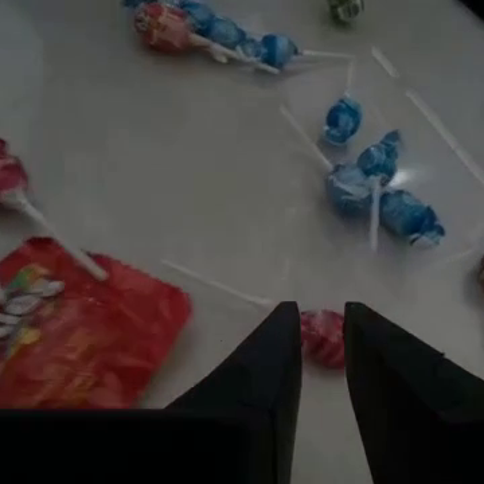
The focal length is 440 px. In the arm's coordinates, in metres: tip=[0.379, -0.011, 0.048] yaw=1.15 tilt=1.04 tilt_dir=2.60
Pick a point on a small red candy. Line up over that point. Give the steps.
Small red candy: pixel (321, 335)
Where the gripper would land: (280, 397)
Gap right in the picture ≈ 0.012 m
Gap up in the picture ≈ 0.019 m
Picture right, in the arm's axes = (cos(yaw), sin(yaw)) = (cos(1.15), sin(1.15)) = (0.408, 0.913)
Picture up, in the arm's axes = (-sin(yaw), cos(yaw)) = (-0.913, 0.408)
Move = gap right × picture right + gap up × picture up = 0.012 × (0.408, 0.913) + 0.019 × (-0.913, 0.408) = (-0.012, 0.019) m
Goal = tip + move = (0.379, -0.011) + (-0.012, 0.019) = (0.367, 0.008) m
Distance to move = √((-0.012)² + 0.019²) = 0.022 m
Lined up already (within 0.02 m)? 0.022 ≥ 0.02, so no
